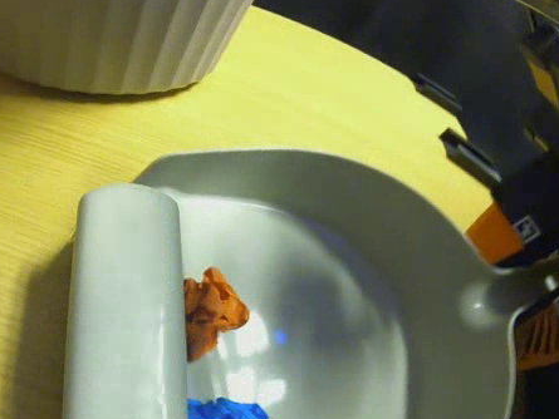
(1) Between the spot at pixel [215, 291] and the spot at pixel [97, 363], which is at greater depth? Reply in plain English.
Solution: The spot at pixel [215, 291] is the more distant one.
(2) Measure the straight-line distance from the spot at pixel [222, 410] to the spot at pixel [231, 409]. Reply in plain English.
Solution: 0.4 cm
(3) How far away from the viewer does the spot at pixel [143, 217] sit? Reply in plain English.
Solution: Its depth is about 13.9 cm.
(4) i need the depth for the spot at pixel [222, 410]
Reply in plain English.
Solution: I'd estimate 13.9 cm.
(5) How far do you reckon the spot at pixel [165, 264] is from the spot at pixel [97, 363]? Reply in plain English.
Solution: Somewhere around 4.5 cm.
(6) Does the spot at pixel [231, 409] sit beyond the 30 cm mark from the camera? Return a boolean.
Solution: false
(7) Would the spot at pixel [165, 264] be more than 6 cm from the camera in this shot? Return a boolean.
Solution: true
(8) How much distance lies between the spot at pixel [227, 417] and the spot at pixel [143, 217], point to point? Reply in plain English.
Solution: Close to 9.4 cm.
